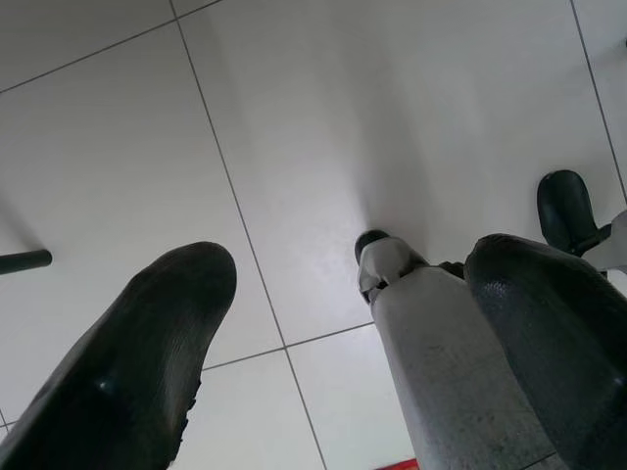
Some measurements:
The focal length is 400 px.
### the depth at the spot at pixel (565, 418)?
6.8 cm, roughly.

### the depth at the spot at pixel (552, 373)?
6.9 cm, roughly.

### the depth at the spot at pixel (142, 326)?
6.5 cm, roughly.

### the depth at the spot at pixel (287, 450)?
68.8 cm, roughly.

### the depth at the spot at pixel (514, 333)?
8.0 cm, roughly.

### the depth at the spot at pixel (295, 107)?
62.0 cm, roughly.

